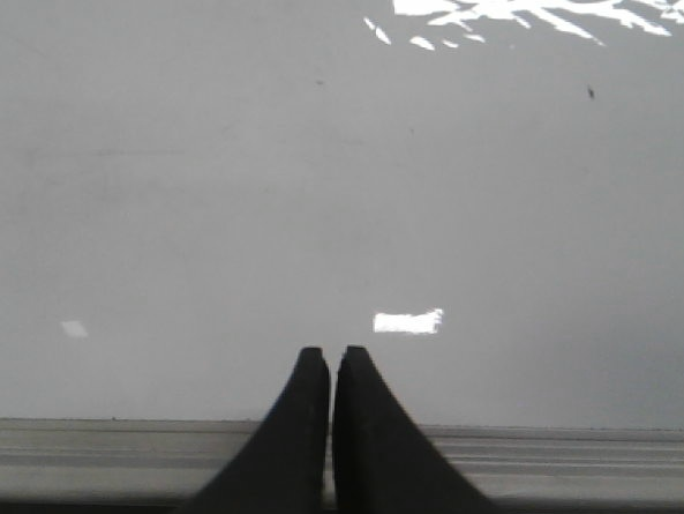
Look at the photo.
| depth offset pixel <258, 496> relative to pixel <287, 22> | -5.1 inches. |
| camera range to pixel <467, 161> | 7.6 inches. |
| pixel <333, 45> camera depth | 7.7 inches. |
